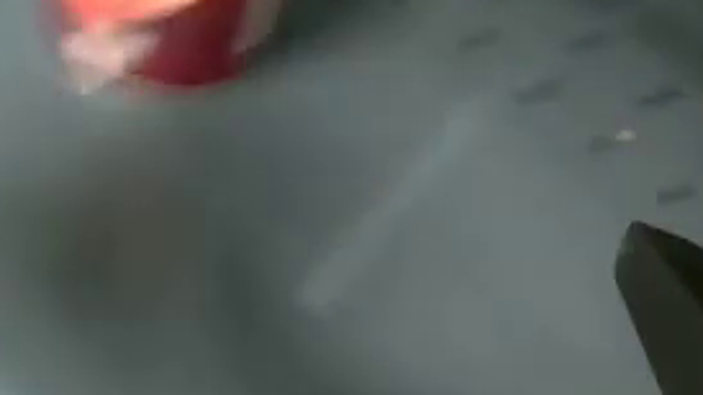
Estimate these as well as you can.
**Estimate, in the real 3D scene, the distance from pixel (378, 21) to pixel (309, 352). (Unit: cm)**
Around 11.8 centimeters, point to point.

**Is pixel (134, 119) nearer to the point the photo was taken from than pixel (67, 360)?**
nope

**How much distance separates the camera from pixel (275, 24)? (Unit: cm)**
I'd say 28.7 centimeters.

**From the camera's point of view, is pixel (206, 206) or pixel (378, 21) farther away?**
Pixel (378, 21) is further.

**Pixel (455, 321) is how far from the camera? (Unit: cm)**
About 25.7 centimeters from the camera.

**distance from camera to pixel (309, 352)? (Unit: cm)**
23.8 centimeters.

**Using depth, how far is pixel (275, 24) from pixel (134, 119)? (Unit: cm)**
Looks like 6.1 centimeters.

